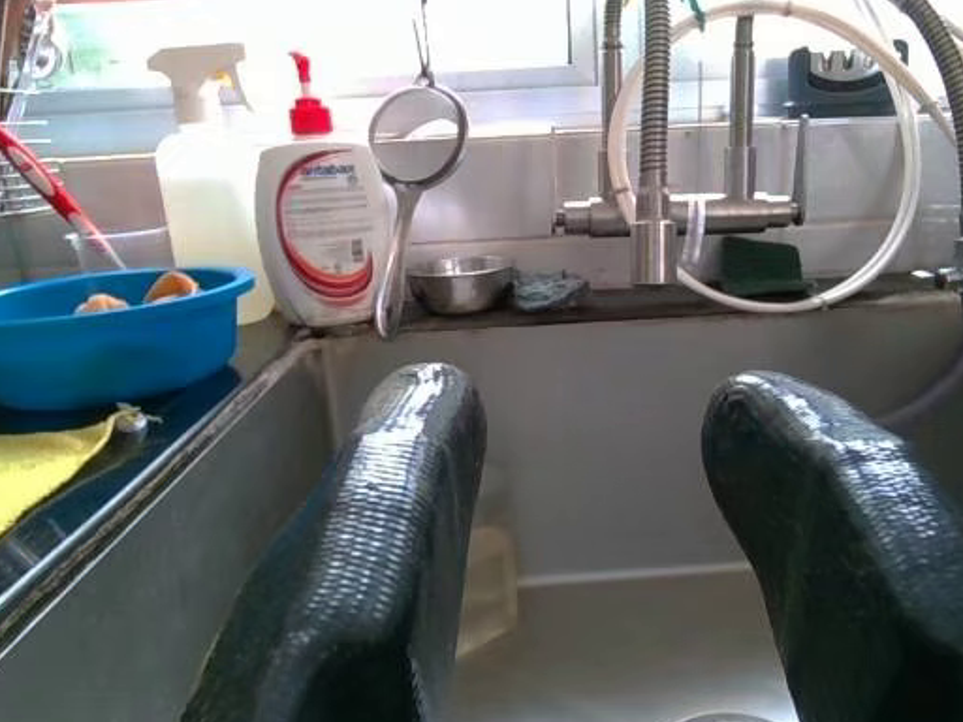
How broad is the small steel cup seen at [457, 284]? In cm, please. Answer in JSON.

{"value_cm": 7.7}

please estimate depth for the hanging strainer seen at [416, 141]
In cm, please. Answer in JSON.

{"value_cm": 56.5}

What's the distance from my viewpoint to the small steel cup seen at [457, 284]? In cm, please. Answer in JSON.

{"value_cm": 55.2}

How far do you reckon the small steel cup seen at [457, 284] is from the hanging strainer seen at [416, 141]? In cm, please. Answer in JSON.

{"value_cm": 11.3}

